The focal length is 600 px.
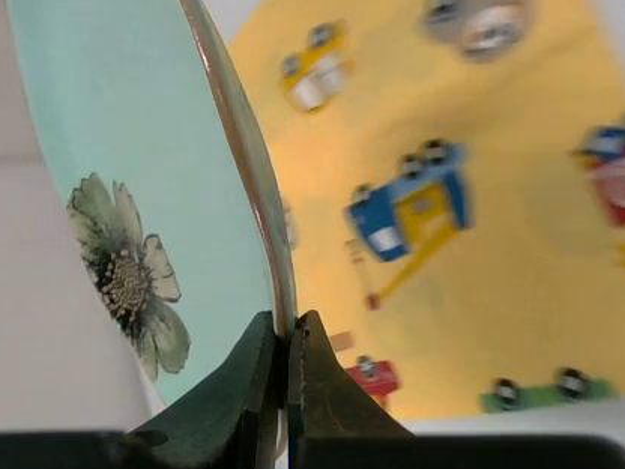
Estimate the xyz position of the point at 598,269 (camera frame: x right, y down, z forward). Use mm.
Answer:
(148, 18, 305)

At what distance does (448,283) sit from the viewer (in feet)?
1.277

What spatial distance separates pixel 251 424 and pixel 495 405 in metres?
0.330

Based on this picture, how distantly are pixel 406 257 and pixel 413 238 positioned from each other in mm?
16

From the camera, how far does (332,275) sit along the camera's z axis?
1.607ft

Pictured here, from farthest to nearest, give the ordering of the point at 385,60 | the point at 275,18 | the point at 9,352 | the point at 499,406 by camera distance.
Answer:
the point at 9,352 → the point at 275,18 → the point at 385,60 → the point at 499,406

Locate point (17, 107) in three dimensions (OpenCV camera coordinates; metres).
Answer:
(-0.416, -0.179, 0.833)

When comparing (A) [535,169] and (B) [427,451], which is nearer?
(B) [427,451]

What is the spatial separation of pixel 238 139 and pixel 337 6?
33.9cm

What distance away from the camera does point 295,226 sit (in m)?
0.523

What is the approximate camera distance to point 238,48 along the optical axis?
1.842ft

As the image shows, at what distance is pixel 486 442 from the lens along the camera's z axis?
0.033m

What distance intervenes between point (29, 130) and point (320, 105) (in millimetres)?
626

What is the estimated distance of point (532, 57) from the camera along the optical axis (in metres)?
0.318

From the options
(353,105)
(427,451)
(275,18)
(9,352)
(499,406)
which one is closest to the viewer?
(427,451)

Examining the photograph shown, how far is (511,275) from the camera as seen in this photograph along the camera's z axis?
348 mm

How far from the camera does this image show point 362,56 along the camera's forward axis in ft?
1.393

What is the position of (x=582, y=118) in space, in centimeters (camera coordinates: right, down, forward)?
(13.7, -5.9, 30.0)

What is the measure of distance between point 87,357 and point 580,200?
2.593ft

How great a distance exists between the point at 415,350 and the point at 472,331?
0.058 metres

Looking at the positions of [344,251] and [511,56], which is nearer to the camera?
[511,56]

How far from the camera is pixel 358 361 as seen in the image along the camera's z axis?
47.8cm

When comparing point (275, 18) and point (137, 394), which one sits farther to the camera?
point (137, 394)
